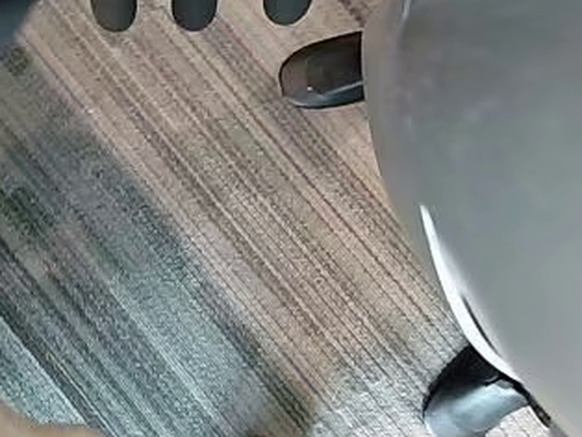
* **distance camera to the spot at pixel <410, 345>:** 25.2 in
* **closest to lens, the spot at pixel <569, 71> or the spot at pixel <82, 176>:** The spot at pixel <569, 71>
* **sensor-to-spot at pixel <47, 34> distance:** 21.9 in
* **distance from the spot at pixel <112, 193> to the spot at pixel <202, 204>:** 4.0 in
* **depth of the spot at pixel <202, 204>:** 23.6 in
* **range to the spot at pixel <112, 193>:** 23.3 in
